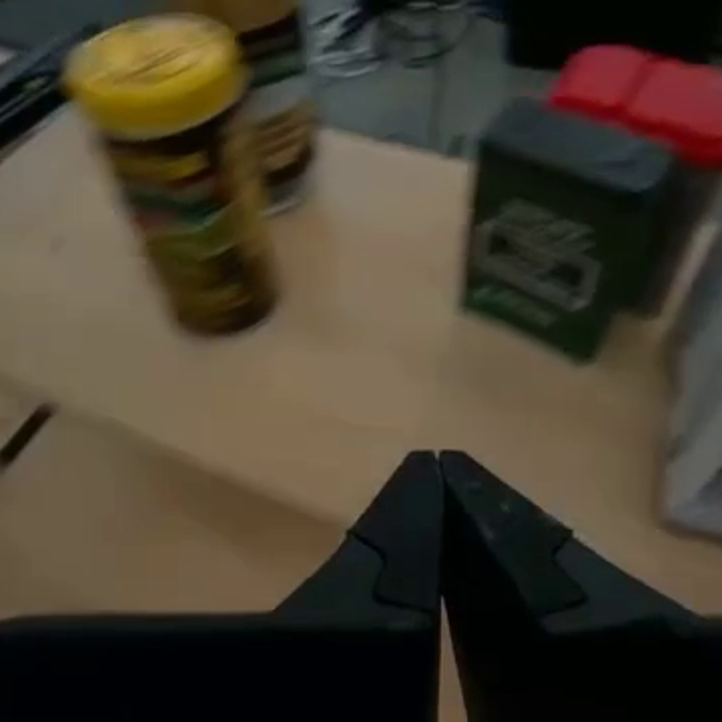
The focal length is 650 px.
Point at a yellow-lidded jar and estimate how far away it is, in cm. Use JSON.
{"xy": [155, 73], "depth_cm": 18.6}
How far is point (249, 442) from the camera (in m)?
0.239
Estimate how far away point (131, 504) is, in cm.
38.4
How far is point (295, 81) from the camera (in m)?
0.267
